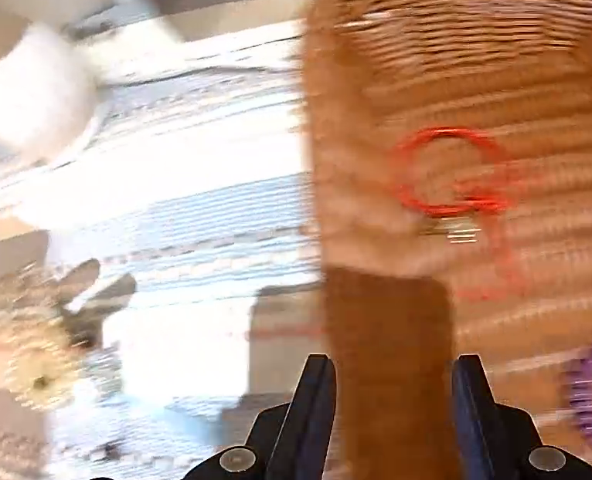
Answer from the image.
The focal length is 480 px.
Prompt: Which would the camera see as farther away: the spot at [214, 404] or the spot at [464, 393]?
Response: the spot at [214, 404]

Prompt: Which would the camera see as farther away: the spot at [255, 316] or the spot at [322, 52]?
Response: the spot at [255, 316]

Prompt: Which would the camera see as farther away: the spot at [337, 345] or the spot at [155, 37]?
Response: the spot at [155, 37]

